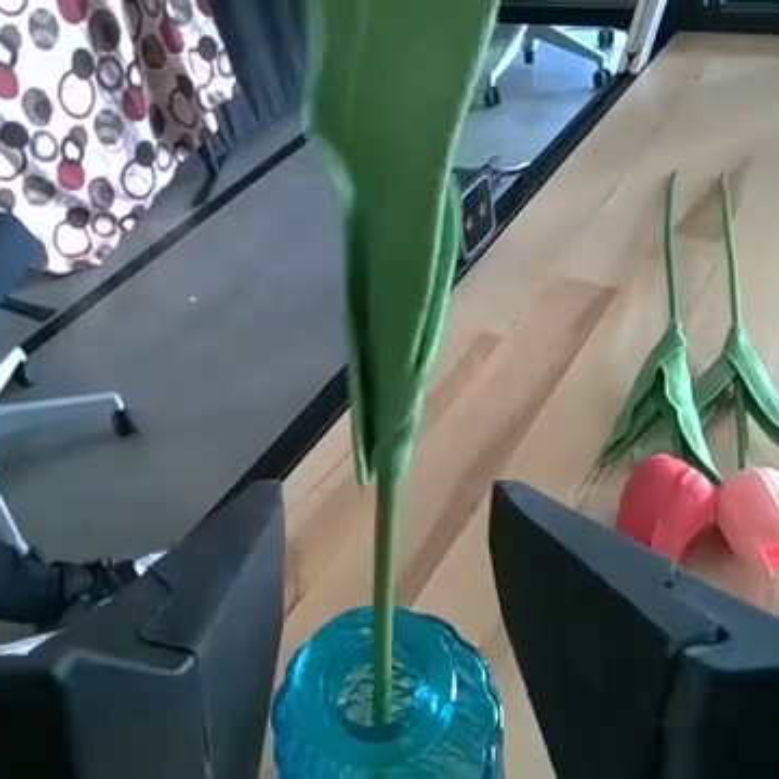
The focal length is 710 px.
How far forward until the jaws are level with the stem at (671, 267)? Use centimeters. Still 33.9 cm.
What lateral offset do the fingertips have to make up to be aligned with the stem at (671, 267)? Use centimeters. Close to 19.7 cm right.
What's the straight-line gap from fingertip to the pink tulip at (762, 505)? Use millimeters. Looks like 233 mm.
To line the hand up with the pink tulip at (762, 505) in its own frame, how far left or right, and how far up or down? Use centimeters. Go 15.8 cm right and 8.5 cm down.
